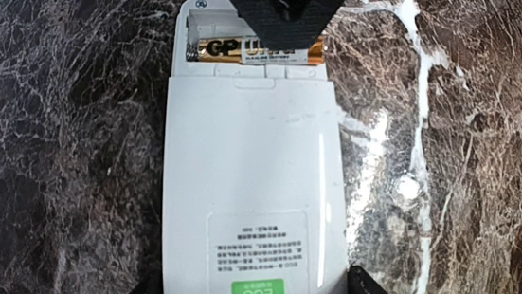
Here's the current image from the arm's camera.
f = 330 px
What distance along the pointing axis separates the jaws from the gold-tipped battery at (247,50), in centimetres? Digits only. 4.3
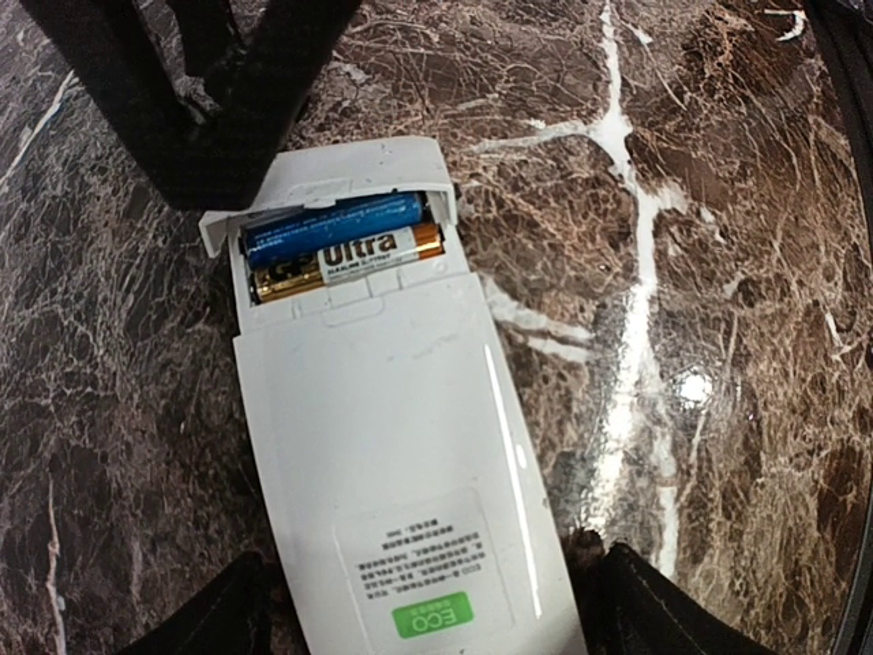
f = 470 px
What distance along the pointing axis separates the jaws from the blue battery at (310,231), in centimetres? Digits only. 3.7
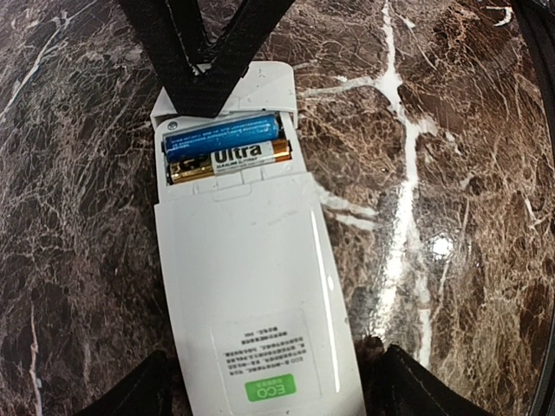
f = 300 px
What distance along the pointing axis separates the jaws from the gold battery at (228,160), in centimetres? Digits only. 3.5
